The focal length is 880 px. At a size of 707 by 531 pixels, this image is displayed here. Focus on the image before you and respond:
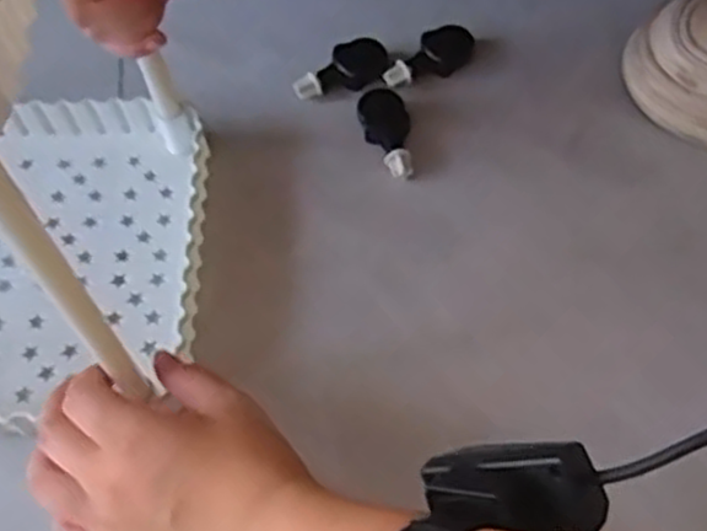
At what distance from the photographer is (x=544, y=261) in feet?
1.667

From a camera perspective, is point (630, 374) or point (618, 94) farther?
point (618, 94)

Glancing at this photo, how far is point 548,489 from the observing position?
309mm

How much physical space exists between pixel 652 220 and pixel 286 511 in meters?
0.293

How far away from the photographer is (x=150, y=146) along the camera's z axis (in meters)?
0.565

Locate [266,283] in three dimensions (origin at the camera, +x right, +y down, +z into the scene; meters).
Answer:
(-0.049, 0.011, 0.514)

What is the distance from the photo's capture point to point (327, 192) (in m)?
0.540

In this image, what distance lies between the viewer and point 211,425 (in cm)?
38.2

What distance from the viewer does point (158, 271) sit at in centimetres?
51.5

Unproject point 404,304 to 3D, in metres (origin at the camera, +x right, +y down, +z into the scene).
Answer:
(0.030, 0.022, 0.502)

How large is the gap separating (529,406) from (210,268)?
19.8cm

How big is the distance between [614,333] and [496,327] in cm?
6.7

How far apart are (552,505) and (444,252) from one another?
0.226m

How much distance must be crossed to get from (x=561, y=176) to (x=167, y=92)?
9.43 inches

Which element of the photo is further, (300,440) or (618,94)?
(618,94)

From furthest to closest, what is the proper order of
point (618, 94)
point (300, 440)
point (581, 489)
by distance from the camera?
point (618, 94) > point (300, 440) > point (581, 489)

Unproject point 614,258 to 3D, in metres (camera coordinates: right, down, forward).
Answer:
(0.154, -0.004, 0.505)

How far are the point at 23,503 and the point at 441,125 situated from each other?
322 millimetres

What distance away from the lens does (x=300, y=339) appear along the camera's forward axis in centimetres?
49.5

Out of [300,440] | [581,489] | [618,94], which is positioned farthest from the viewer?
[618,94]

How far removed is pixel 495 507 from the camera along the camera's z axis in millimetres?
306

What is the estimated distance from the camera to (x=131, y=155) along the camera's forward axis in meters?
0.566
